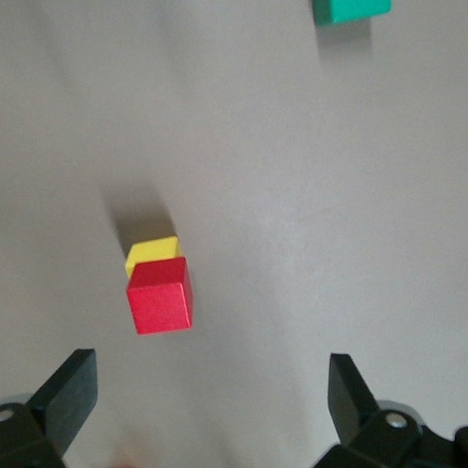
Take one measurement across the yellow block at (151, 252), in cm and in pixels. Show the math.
Real span ≈ 5.8 cm
Opposite edges: (125, 264), (178, 241)
Apparent span = sqrt((178 - 125)^2 + (264 - 241)^2) = 58 px
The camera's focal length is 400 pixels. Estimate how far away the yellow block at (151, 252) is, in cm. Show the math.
Depth = focal length * real span / apparent span = 400 * 5.8 / 58 = 40.0 cm
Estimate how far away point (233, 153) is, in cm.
39.6
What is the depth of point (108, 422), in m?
0.517
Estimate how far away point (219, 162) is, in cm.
39.8
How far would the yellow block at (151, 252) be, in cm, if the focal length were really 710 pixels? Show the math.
Depth = focal length * real span / apparent span = 710 * 5.8 / 58 = 71.0 cm
